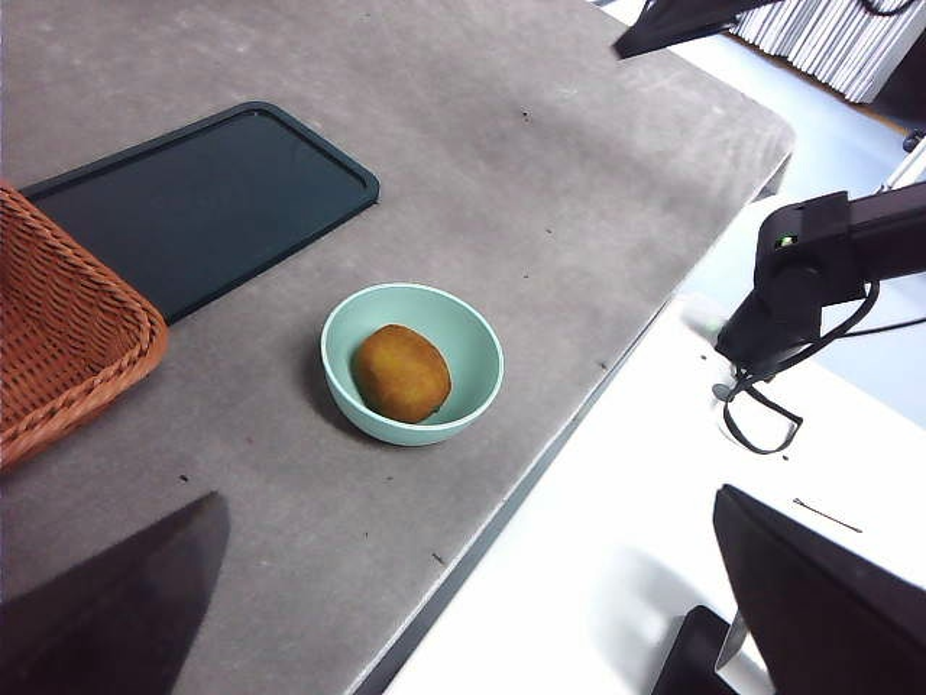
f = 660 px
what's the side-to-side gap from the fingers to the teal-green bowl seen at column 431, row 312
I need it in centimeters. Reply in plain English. Around 3 cm left.
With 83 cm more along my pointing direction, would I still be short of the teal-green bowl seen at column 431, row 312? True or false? False.
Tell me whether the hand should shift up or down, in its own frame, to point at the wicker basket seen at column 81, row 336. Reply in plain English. Go down.
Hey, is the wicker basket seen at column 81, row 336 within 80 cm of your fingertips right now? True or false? True.
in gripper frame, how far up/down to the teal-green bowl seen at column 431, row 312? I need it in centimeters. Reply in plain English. Shift 7 cm down.
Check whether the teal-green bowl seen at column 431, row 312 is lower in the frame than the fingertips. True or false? False.
